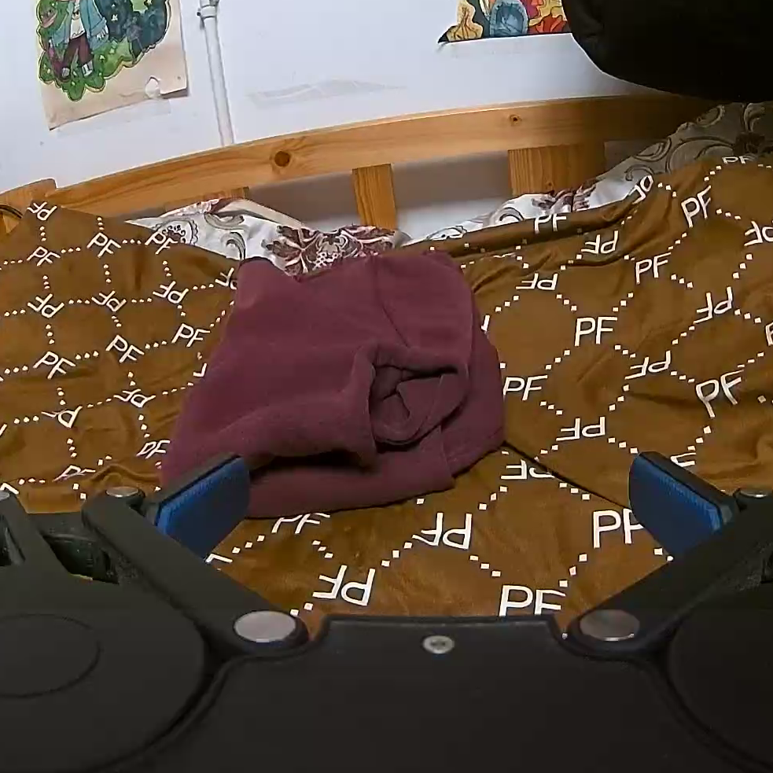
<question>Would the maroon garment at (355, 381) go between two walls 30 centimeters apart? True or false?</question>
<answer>true</answer>
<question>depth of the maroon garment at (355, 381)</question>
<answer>34.4 centimeters, roughly.</answer>
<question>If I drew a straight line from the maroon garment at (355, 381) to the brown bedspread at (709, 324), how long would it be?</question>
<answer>Best guess: 25.4 centimeters.</answer>
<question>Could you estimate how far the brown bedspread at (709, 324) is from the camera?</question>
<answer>It's roughly 39.8 centimeters from the lens.</answer>
